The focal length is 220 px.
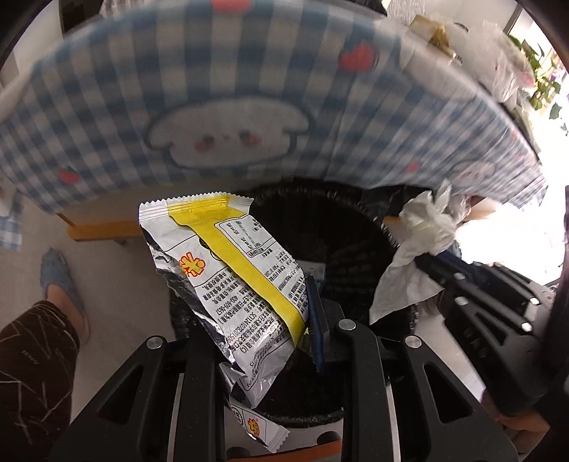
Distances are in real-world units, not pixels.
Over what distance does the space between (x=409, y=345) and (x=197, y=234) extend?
92 millimetres

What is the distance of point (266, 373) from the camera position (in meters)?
0.073

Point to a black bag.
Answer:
(341,227)

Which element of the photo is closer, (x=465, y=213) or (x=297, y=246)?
(x=297, y=246)

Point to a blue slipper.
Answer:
(57,277)

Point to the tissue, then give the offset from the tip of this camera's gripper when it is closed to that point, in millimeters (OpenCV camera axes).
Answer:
(423, 227), offset (105, -39, 8)

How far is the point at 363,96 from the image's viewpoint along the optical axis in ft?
0.399

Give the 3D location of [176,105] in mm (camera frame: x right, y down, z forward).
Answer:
(-68, -81, 110)

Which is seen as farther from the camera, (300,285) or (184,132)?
(184,132)

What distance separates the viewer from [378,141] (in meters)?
0.167

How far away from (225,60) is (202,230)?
0.093m

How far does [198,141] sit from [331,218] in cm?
20.1

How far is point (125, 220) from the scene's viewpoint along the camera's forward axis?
0.286 metres

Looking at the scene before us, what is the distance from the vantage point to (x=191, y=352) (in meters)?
0.061

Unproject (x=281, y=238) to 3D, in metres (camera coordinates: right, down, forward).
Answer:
(-0.001, 0.008, 0.335)

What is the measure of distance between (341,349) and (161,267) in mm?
71

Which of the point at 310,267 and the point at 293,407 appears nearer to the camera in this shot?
the point at 293,407

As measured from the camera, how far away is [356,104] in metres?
0.129

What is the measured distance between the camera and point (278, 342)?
0.077 meters

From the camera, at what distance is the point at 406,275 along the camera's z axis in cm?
14.3
